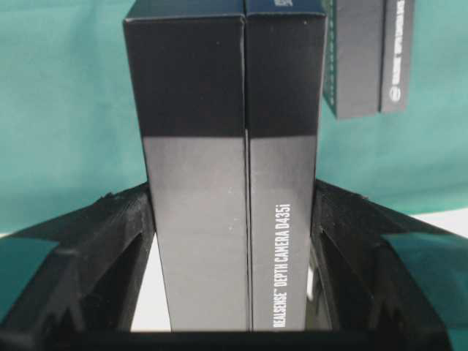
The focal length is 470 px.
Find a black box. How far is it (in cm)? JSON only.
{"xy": [287, 29], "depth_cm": 12.1}
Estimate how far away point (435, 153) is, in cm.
49.4
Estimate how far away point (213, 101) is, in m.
0.132
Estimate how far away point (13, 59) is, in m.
0.401
